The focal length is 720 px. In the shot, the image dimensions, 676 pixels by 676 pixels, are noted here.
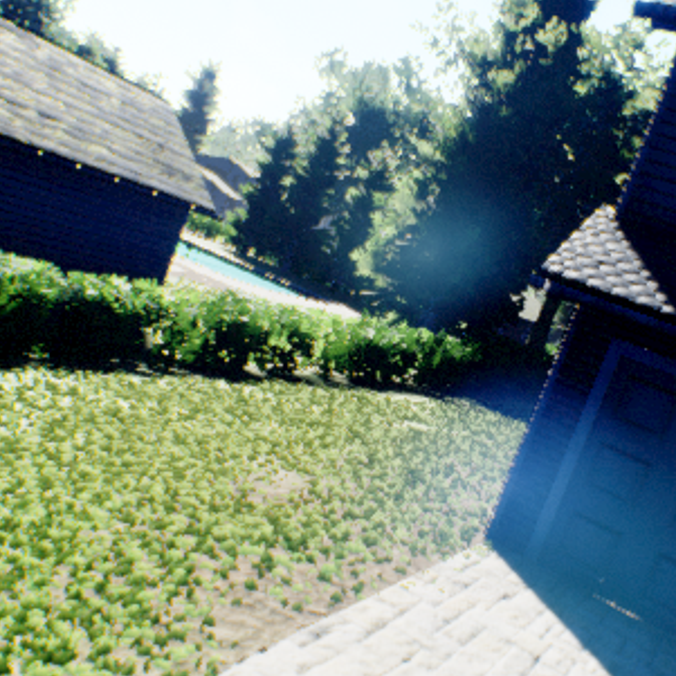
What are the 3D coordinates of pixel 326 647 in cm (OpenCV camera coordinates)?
(-4, 233, 545)

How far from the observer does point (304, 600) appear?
20.1 feet

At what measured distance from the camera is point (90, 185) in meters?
17.1

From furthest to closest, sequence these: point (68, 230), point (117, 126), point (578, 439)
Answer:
point (117, 126), point (68, 230), point (578, 439)

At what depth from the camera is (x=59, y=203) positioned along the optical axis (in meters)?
16.7

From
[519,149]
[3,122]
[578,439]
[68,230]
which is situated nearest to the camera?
[578,439]

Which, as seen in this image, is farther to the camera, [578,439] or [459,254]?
[459,254]

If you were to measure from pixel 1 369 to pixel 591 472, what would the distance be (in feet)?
29.6

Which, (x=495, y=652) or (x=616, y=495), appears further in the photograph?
(x=616, y=495)

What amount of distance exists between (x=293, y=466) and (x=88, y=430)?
8.63 ft

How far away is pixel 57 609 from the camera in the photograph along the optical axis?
542 cm

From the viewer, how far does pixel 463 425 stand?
708 inches

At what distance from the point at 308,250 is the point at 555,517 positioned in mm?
53461

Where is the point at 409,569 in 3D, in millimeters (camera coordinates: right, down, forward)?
(794, 2420, 7443)

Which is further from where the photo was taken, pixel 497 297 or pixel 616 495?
pixel 497 297

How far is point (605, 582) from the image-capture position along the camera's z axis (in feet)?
27.2

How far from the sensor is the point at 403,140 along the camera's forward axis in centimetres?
7783

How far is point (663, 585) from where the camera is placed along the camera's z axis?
26.0 feet

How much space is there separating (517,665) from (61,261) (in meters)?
14.2

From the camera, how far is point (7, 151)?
15.4 m

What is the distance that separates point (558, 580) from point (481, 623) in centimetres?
221

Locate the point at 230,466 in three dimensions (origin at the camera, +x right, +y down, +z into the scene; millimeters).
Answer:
(-1283, 1639, 9502)

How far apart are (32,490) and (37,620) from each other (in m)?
2.85
